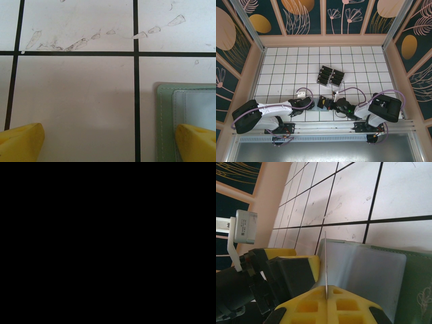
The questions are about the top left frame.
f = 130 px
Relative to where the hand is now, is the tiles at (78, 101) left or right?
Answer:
left
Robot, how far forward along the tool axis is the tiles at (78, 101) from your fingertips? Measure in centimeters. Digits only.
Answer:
1.7
